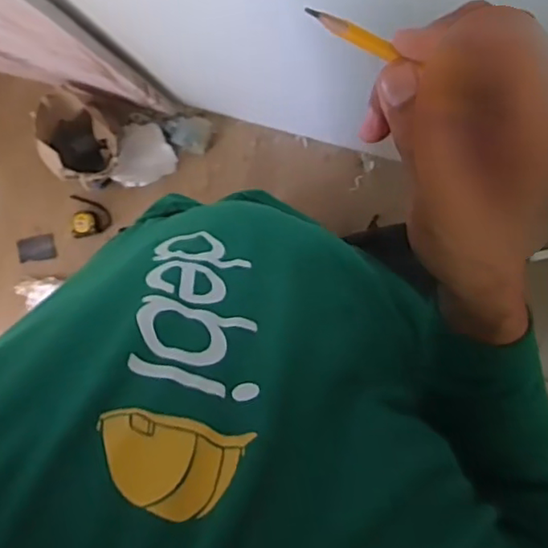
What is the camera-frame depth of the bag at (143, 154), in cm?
153.7
